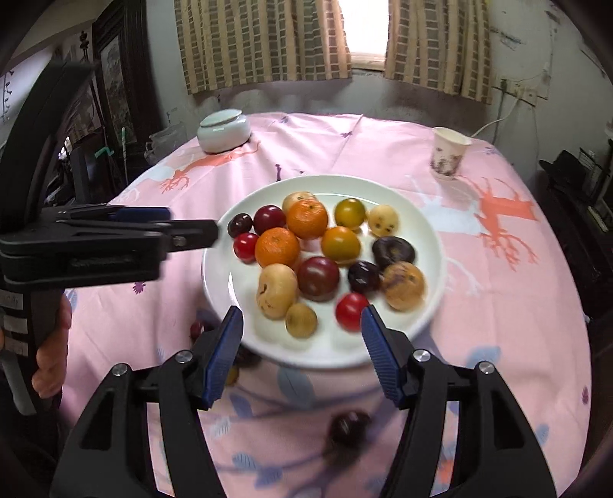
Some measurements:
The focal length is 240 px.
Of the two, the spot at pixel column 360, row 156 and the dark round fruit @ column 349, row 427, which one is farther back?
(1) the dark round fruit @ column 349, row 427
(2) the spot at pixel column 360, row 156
2
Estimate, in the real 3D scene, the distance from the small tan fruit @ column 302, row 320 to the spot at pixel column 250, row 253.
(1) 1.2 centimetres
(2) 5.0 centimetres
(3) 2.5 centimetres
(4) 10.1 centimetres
4
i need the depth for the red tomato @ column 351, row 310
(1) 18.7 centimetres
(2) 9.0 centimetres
1
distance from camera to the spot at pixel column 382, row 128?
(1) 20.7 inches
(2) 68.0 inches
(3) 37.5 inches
1
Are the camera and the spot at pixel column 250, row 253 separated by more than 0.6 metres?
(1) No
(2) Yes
1
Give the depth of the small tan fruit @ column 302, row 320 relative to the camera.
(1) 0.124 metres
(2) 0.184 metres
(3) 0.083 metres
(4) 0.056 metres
2
